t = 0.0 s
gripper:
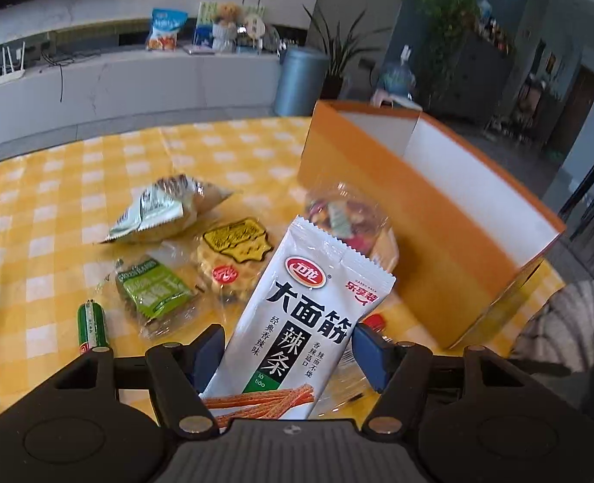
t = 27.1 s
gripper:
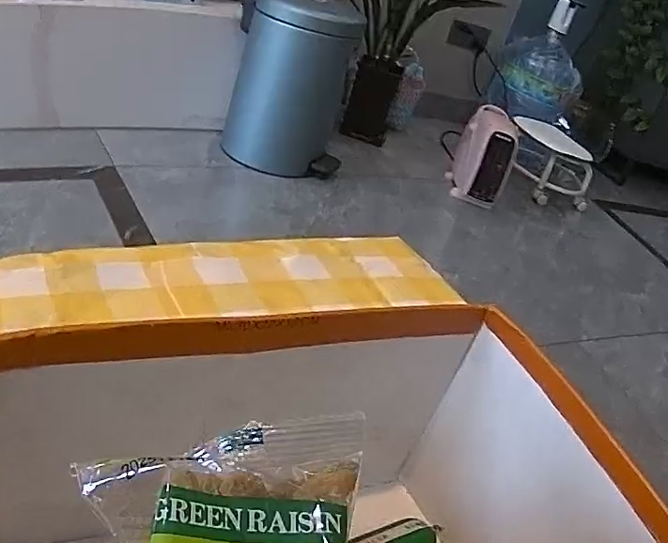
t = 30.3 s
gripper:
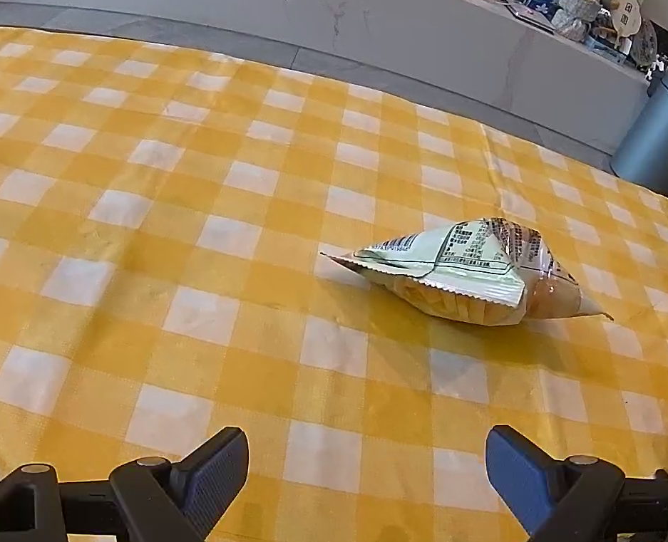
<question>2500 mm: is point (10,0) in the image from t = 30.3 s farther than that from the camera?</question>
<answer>No</answer>
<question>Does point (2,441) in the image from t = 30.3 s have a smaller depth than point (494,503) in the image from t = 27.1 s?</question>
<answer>Yes</answer>
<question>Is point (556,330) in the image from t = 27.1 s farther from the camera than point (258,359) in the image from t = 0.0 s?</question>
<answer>Yes</answer>
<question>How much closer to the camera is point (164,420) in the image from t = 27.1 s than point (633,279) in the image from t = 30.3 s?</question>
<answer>126 mm</answer>
